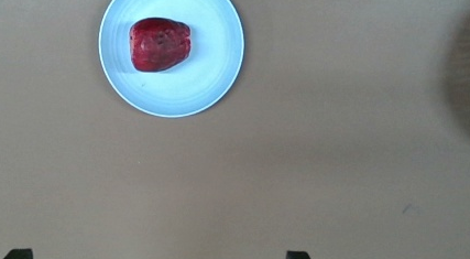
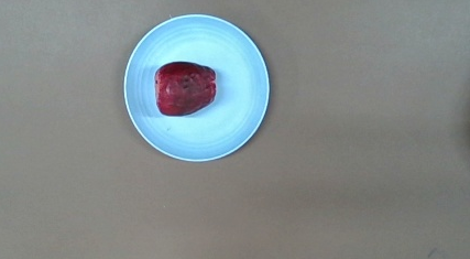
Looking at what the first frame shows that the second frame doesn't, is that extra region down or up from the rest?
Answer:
down
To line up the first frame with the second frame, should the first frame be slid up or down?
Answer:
down
